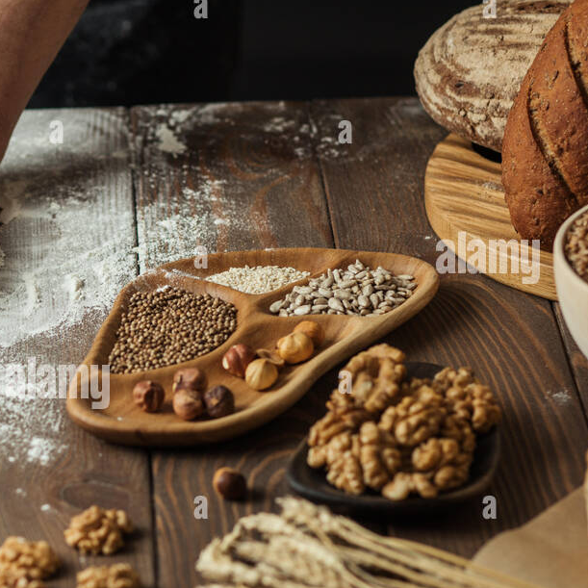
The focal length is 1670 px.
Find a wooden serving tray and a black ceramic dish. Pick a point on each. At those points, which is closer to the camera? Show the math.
Wooden serving tray: pixel (244, 331), depth: about 106.3 cm
Black ceramic dish: pixel (386, 506), depth: about 92.3 cm
Comparison: 92.3 < 106.3
Closer: black ceramic dish
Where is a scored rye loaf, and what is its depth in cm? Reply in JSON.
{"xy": [483, 63], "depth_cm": 118.0}
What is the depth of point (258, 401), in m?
1.01
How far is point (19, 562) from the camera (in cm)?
91.7
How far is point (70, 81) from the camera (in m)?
1.42
